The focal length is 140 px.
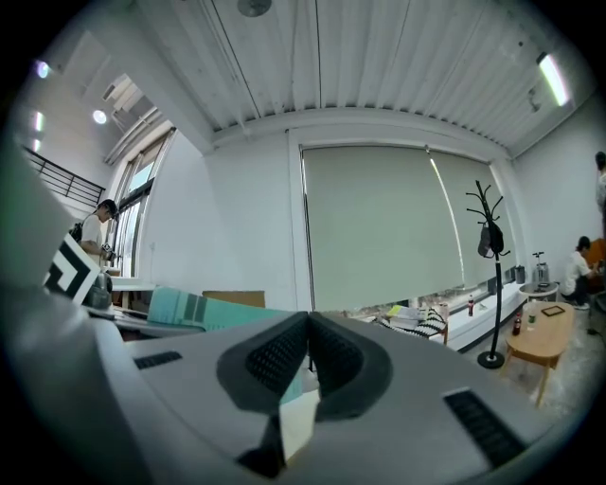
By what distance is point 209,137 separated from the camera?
1.384m

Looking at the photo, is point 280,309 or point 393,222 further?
point 393,222

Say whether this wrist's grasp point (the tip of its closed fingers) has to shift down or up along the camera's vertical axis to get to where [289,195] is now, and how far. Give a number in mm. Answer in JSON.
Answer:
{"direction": "up", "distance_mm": 503}

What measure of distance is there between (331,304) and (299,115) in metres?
2.117

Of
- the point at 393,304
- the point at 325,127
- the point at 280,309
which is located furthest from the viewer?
the point at 325,127

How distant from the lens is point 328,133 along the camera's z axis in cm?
142.5

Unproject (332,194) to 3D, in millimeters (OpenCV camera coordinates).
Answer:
(273, -513, 1442)

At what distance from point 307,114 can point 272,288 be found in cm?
193.4

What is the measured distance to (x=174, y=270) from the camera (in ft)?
4.203

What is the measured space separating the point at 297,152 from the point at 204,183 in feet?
3.774

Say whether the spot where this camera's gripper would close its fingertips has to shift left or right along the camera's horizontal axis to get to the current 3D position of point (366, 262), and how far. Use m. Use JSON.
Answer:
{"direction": "right", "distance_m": 0.582}

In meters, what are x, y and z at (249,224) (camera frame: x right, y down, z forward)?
(-0.535, -0.174, 1.279)

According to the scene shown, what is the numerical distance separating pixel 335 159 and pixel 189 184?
6.066 ft

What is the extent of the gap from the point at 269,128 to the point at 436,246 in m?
2.322

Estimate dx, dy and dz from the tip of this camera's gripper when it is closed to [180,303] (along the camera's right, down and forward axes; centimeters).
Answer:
(-13.7, 1.5, 1.8)

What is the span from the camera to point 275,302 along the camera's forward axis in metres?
1.138

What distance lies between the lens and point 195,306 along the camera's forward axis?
0.441 feet

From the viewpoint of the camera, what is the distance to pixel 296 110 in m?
1.357

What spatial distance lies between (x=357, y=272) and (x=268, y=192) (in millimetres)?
1147

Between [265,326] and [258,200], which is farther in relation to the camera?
[258,200]

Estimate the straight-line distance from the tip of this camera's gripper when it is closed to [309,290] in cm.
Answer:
108.8

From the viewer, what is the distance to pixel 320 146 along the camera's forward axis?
1542 millimetres

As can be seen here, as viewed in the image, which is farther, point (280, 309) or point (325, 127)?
point (325, 127)

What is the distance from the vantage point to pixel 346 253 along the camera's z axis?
133.7 cm

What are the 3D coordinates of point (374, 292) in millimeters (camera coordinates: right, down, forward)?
(648, 466, 1260)

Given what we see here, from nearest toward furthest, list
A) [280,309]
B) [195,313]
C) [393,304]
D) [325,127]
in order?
1. [195,313]
2. [280,309]
3. [393,304]
4. [325,127]

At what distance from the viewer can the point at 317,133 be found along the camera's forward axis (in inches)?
56.23
